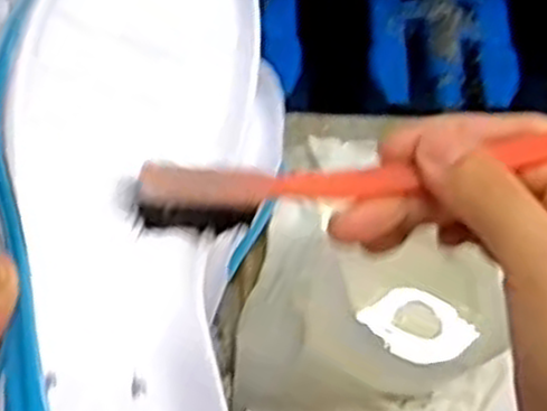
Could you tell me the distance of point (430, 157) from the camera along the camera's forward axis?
0.917 feet

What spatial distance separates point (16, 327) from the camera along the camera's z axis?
227mm

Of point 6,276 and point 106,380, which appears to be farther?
point 106,380

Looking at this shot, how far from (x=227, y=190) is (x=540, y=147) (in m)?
0.10

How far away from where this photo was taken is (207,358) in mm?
269

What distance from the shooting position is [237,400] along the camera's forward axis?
0.45 metres

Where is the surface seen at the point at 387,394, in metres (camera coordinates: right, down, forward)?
(0.057, 0.096, 0.450)

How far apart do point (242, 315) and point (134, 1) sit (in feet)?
0.75

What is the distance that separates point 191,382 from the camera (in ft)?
0.88

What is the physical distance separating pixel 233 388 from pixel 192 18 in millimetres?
223

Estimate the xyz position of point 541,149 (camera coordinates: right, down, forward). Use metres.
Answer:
(0.081, -0.017, 0.279)

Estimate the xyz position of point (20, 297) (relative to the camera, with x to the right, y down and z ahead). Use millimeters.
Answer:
(-68, 25, 228)

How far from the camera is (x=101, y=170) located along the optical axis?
0.27 meters

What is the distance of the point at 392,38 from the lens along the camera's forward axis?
596mm

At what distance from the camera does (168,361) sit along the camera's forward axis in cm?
26.9

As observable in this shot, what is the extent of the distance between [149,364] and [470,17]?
40.7 centimetres

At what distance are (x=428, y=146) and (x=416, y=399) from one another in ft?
0.69

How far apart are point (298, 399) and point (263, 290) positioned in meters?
0.06

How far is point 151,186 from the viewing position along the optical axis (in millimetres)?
273
